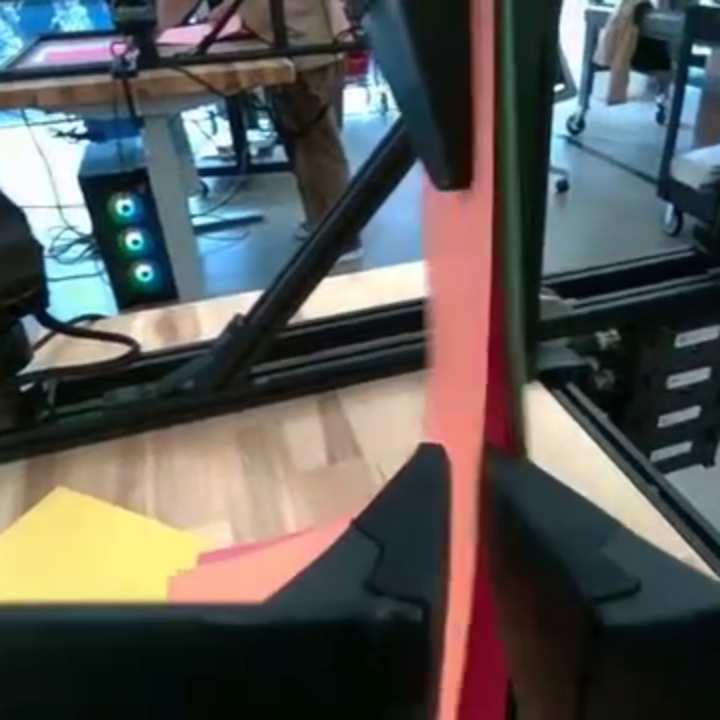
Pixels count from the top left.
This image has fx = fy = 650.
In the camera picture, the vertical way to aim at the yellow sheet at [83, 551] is down.
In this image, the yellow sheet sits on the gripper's left.
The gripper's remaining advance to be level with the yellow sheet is 20.0 centimetres.
